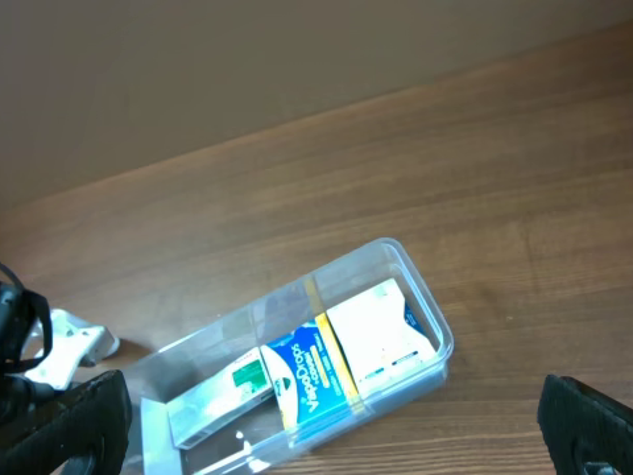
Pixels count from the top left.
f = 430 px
How far away does the container near column 189, row 354 sit from the point where this was shot? Roughly is fine.
Answer: 46 centimetres
Left/right offset of the container near column 189, row 354 with respect to the end effector? Roughly is fine.
Answer: left 17 centimetres
